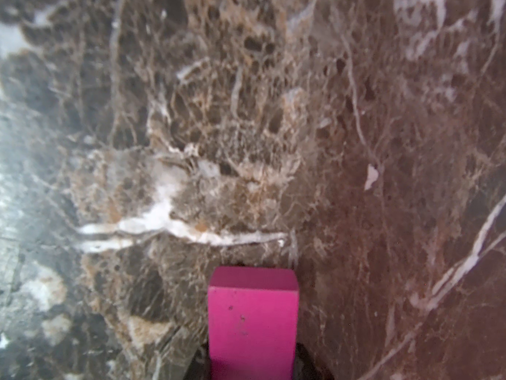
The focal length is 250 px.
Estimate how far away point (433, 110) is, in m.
0.10
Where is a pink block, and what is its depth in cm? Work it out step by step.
Position in the image: (254, 296)
Opposite edges: (209, 347), (294, 347)
Apparent size = 294 − 209 = 85 px
Actual size ≈ 2.8 cm
Distance from the camera = focal length × actual size / apparent size = 250 × 2.8 / 85 = 8.2 cm
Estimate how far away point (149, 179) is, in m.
0.08
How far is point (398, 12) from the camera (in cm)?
8.7
